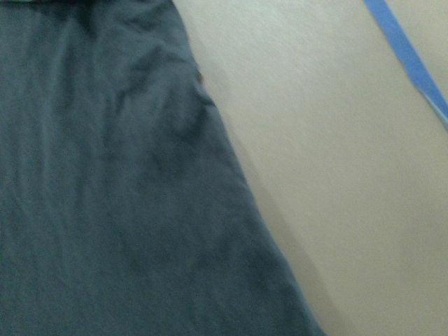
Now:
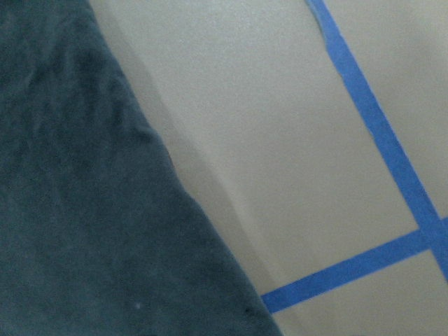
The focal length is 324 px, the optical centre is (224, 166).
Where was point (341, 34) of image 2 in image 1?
out of view
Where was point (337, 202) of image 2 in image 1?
out of view
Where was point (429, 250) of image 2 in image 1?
out of view
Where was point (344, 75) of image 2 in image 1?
out of view
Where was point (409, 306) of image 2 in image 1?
out of view
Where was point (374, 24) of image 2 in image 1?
out of view
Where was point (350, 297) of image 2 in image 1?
out of view
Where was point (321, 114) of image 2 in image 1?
out of view
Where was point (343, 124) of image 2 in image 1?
out of view
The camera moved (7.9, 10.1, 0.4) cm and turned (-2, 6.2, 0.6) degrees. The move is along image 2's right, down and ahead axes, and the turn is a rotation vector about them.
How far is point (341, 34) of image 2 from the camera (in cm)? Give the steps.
Match in image 1: out of view, so can't triangulate
Depth ~ 16.5 cm
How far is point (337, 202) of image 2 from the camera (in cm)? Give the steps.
Match in image 1: out of view, so can't triangulate
Depth ~ 15.8 cm
